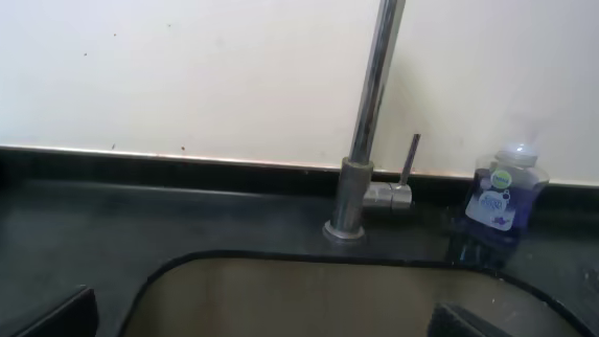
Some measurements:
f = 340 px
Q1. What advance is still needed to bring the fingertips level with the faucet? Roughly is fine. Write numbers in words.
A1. Twenty-eight centimetres.

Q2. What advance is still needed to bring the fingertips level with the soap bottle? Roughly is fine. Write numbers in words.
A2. Thirty-two centimetres.

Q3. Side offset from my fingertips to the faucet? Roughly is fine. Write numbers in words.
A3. Right eleven centimetres.

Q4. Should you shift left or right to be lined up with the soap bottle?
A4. Right.

